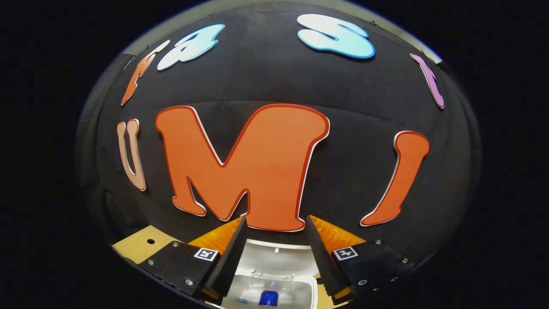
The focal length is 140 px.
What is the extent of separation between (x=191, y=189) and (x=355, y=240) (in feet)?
0.99

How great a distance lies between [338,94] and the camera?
187mm

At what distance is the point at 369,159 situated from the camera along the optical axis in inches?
8.29

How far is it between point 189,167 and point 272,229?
23.0 centimetres

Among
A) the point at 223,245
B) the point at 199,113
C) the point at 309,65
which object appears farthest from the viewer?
the point at 199,113

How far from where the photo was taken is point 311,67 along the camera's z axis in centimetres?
17.8

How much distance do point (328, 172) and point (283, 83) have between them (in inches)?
7.27

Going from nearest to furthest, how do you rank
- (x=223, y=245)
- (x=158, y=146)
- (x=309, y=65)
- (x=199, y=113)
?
(x=223, y=245) < (x=309, y=65) < (x=199, y=113) < (x=158, y=146)

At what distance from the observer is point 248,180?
230 mm

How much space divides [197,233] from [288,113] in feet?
1.57

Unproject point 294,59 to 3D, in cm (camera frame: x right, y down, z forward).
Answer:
(3.2, -19.5, 17.6)

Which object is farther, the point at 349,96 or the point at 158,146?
the point at 158,146

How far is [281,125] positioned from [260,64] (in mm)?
135

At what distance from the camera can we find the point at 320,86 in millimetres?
186

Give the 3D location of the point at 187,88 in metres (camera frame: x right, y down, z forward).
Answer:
(-0.175, -0.156, 0.195)

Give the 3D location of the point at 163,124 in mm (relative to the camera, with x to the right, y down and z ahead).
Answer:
(-239, -83, 210)

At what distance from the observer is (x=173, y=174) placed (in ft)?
0.80

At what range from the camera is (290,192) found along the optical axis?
23.2 cm

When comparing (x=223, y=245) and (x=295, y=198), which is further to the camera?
(x=295, y=198)

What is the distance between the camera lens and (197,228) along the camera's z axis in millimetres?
324

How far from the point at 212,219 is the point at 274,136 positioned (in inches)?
10.70

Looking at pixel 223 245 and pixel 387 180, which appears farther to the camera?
pixel 387 180

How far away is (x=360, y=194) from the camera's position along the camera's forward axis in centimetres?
23.4
